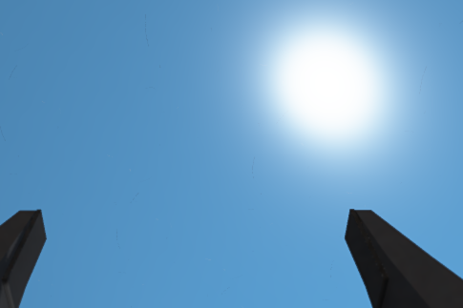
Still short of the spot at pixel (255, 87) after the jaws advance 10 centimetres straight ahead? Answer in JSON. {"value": true}
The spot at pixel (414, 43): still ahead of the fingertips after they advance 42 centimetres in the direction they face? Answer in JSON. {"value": false}
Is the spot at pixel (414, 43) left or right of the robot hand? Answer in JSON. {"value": "right"}
